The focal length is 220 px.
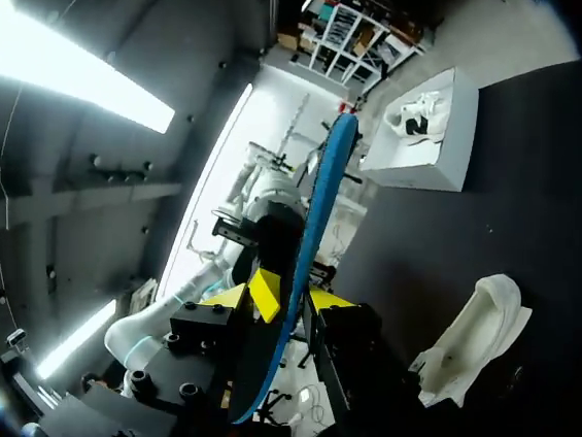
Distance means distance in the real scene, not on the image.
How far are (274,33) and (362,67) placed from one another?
211.5 cm

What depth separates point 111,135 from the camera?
2.000 metres

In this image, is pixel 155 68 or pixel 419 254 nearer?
pixel 419 254

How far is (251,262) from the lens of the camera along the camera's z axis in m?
0.251

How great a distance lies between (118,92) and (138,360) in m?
1.724

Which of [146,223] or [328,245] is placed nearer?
[328,245]

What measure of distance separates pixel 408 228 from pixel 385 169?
0.165m

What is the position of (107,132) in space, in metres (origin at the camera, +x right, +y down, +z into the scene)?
(-2.340, -1.081, 1.890)

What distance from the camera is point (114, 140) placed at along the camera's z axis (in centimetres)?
211.1

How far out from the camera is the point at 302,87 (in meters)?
4.343

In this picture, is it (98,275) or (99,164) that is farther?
(98,275)

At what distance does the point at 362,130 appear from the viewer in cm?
368.0

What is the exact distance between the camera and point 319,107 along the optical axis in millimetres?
4475

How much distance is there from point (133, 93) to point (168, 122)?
0.830 metres

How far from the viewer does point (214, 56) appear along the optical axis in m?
3.439

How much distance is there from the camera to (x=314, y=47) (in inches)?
132.89

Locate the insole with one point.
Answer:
(323, 201)

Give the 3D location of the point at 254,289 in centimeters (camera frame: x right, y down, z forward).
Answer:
(-2.8, 5.6, 16.4)
